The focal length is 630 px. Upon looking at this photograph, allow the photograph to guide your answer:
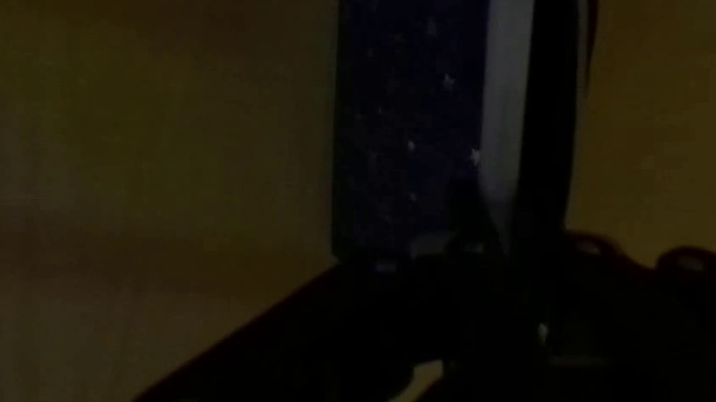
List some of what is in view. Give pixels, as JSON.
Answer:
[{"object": "pale strip", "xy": [512, 60]}]

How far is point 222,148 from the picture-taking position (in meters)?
0.284

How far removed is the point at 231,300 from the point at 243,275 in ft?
0.046

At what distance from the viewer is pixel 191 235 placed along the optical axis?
0.295 metres

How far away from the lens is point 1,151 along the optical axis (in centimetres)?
26.3

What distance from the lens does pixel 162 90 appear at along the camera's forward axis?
0.881 ft

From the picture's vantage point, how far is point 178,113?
273 mm

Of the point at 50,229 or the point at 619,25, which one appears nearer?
the point at 50,229

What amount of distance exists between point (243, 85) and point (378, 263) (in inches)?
6.93

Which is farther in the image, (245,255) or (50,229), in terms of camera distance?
(245,255)

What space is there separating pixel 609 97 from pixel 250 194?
0.619 ft

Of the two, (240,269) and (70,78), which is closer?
(70,78)

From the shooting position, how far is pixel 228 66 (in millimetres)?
271

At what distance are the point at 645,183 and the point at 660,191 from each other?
13 millimetres

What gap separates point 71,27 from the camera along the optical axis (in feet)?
0.826

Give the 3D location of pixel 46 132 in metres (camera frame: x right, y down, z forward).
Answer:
(-0.129, -0.029, 0.264)

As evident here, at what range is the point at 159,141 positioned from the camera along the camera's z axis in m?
0.276

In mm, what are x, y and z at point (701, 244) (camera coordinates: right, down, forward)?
(205, 26, 368)
